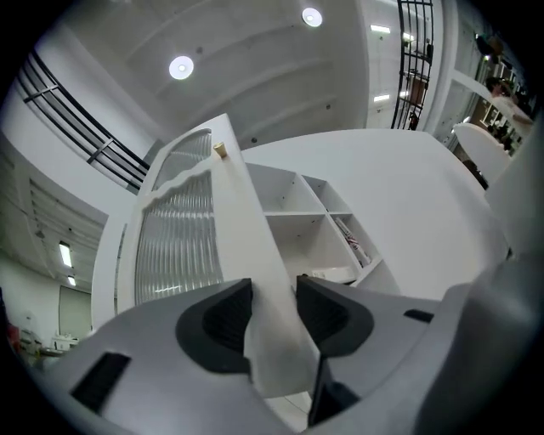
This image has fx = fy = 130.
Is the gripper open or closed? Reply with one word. Closed
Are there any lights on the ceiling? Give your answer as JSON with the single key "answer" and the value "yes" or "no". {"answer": "yes"}
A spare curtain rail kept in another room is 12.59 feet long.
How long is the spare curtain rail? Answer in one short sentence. The spare curtain rail is 12.59 feet long.
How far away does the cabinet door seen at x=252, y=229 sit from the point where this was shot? 12.6 centimetres.
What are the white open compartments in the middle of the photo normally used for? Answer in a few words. Storing things
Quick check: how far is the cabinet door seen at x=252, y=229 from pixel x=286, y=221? 37.3 centimetres.
